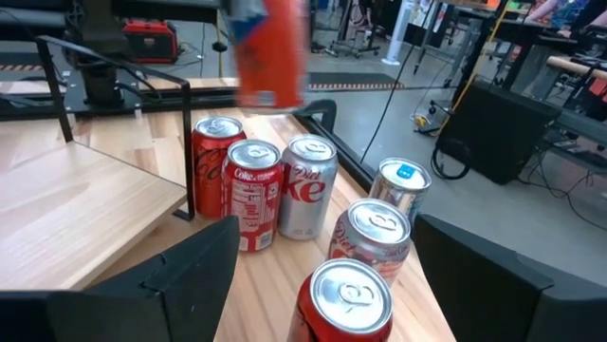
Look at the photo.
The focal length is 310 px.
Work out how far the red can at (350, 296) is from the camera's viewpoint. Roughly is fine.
approximately 0.2 m

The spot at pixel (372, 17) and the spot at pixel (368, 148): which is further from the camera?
the spot at pixel (372, 17)

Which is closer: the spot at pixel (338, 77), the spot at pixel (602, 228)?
the spot at pixel (602, 228)

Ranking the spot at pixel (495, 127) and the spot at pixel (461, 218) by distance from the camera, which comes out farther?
the spot at pixel (495, 127)

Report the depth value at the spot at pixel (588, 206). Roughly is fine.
approximately 2.0 m

